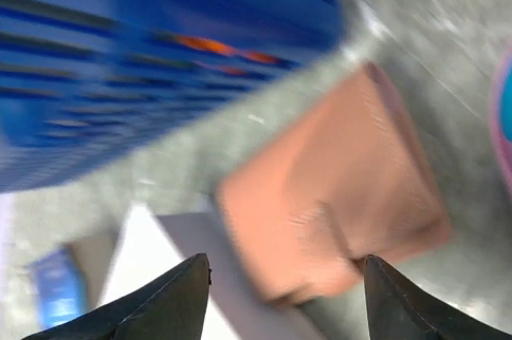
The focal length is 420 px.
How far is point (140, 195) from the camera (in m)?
0.312
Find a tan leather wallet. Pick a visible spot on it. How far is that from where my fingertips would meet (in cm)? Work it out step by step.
Where the fingertips would meet: at (285, 264), depth ≈ 14.9 cm
Tan leather wallet: at (340, 191), depth ≈ 16.4 cm
Ahead = object depth - fingertip depth = 16.4 - 14.9 = 1.5 cm
Right of the fingertips ≈ 2.1 cm
Down from the fingertips ≈ -2.7 cm
Straight-line distance = √(ahead² + right² + down²) = √(1.5² + 2.1² + (-2.7)²) = 3.7 cm
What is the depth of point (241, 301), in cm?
20.4
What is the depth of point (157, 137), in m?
0.279
